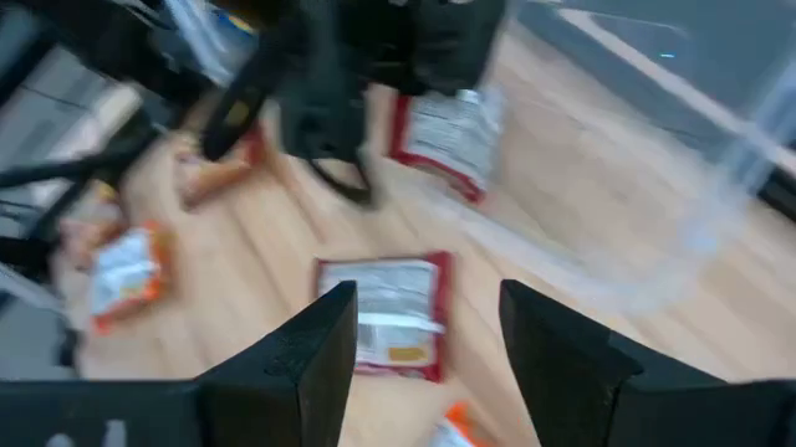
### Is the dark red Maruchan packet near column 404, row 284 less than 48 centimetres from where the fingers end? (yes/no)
Yes.

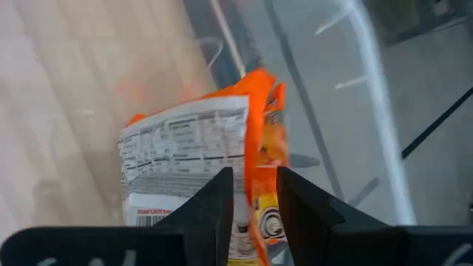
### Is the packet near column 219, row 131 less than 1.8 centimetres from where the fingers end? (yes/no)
No.

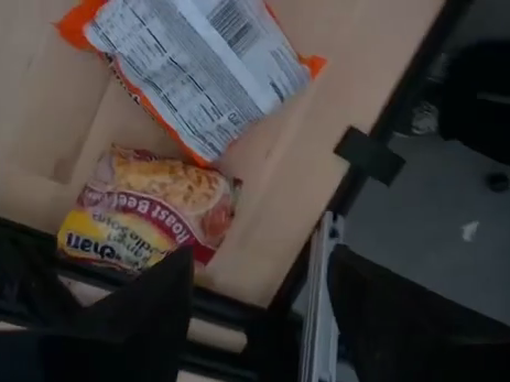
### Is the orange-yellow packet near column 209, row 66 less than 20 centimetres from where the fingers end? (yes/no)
Yes.

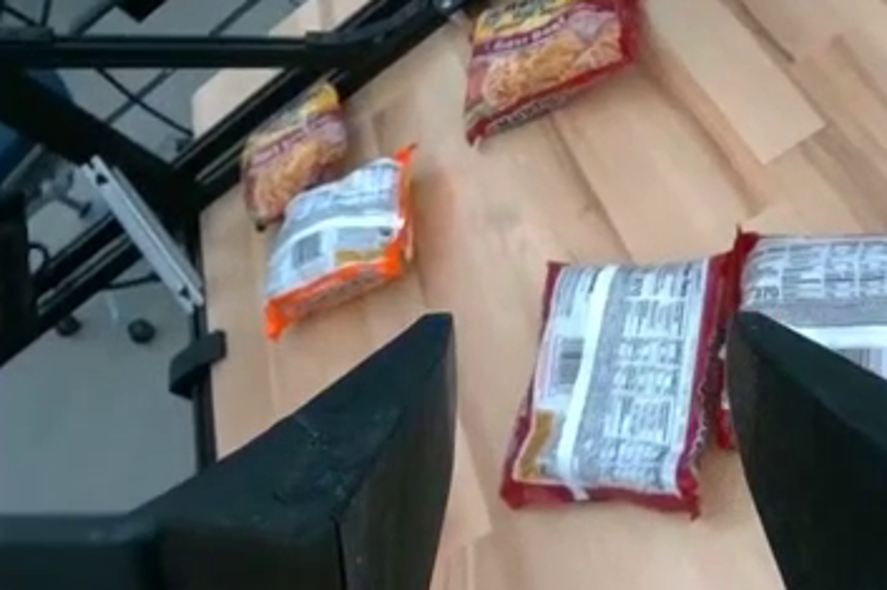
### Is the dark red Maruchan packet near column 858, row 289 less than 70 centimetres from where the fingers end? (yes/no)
Yes.

